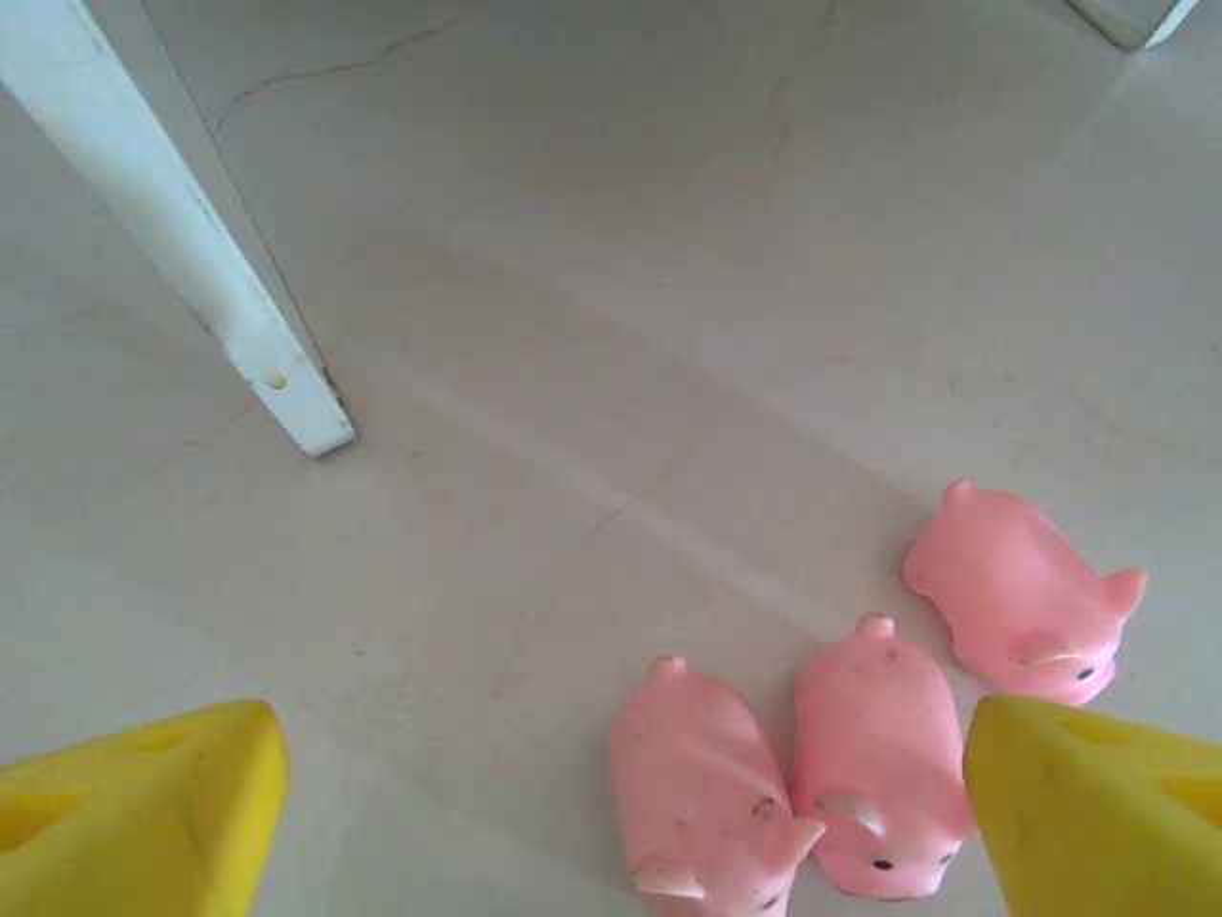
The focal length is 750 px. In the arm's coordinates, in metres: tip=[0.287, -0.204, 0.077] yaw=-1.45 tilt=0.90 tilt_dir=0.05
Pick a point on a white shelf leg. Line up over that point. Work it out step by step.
White shelf leg: at (65, 75)
Spot straight below the gripper: (605, 762)
Error right in the image ≈ -0.065 m
Error up in the image ≈ 0.065 m
Image right, in the arm's axes = (cos(yaw), sin(yaw)) = (cos(-1.45), sin(-1.45)) = (0.121, -0.993)
Image up, in the arm's axes = (-sin(yaw), cos(yaw)) = (0.993, 0.121)
Move = error right × image right + error up × image up = -0.065 × (0.121, -0.993) + 0.065 × (0.993, 0.121) = (0.057, 0.072) m
New position = tip + move = (0.287, -0.204) + (0.057, 0.072) = (0.344, -0.132) m
Length of the move = √(0.057² + 0.072²) = 0.092 m
Lined up to begin with (within 0.02 m)? 0.092 ≥ 0.02, so no
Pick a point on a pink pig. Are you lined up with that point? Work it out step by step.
Pink pig: at (1033, 616)
Spot straight below the gripper: (605, 762)
Error right in the image ≈ 0.082 m
Error up in the image ≈ 0.024 m
Image right, in the arm's axes = (cos(yaw), sin(yaw)) = (cos(-1.45), sin(-1.45)) = (0.121, -0.993)
Image up, in the arm's axes = (-sin(yaw), cos(yaw)) = (0.993, 0.121)
Move = error right × image right + error up × image up = 0.082 × (0.121, -0.993) + 0.024 × (0.993, 0.121) = (0.034, -0.079) m
New position = tip + move = (0.287, -0.204) + (0.034, -0.079) = (0.321, -0.283) m
Length of the move = √(0.034² + (-0.079)²) = 0.086 m
Lined up (within 0.02 m)? 0.086 ≥ 0.02, so no
